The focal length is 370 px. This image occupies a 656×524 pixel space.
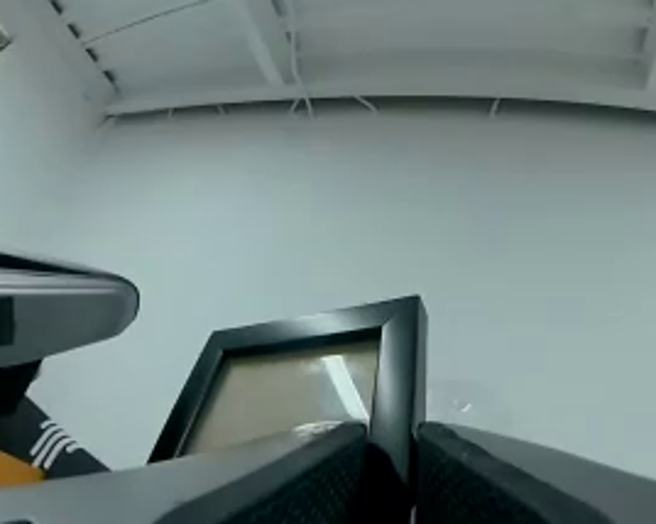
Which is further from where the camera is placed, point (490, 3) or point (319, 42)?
point (319, 42)

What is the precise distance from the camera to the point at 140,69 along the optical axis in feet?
8.215

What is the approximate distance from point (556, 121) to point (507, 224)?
767mm

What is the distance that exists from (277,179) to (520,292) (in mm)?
1393

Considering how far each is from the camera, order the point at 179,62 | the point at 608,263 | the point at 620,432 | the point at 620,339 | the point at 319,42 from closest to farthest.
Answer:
the point at 620,432 < the point at 620,339 < the point at 608,263 < the point at 319,42 < the point at 179,62

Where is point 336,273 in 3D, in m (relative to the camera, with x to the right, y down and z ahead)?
(0.035, 0.047, 1.579)

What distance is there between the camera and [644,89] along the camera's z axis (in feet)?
3.678

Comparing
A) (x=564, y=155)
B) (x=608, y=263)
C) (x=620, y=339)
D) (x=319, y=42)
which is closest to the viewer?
(x=620, y=339)

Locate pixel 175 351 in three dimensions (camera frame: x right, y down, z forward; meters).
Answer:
(-0.691, 0.400, 1.631)

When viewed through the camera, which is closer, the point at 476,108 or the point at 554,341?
the point at 554,341

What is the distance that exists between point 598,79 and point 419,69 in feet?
2.948

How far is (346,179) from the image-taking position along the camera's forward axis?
6.129 ft

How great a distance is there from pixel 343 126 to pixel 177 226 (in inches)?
44.73

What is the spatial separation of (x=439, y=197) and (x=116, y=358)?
5.681 ft

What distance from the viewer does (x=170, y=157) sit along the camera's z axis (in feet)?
8.541

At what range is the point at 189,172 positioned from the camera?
238.8 centimetres

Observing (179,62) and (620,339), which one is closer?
(620,339)

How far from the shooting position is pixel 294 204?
6.207 ft

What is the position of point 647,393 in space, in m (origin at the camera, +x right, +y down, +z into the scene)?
(1.012, 0.446, 0.902)

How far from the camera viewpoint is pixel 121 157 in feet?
9.572

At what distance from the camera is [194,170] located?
238.8 cm

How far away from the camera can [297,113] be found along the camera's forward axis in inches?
93.16

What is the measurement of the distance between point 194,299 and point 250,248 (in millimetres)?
364
